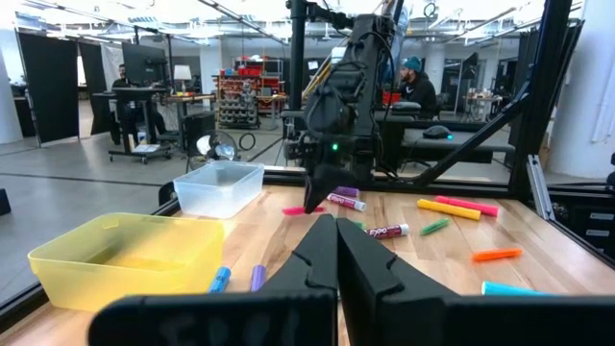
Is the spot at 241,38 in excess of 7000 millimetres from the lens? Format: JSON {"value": false}
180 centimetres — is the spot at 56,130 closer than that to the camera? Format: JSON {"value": false}
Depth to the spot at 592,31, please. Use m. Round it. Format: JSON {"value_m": 2.93}
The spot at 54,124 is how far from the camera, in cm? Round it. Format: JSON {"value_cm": 327}
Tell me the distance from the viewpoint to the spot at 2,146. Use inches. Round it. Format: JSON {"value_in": 140}
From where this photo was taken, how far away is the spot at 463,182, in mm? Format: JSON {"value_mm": 604}
